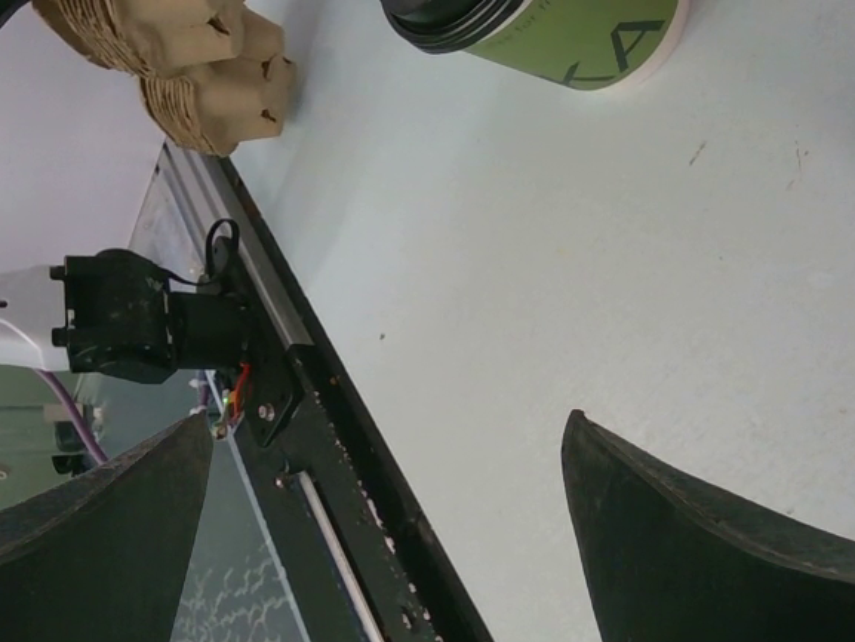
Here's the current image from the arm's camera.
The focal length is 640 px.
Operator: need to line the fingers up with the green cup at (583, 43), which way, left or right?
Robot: right
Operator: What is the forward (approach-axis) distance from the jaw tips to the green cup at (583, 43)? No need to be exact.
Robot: 7 in
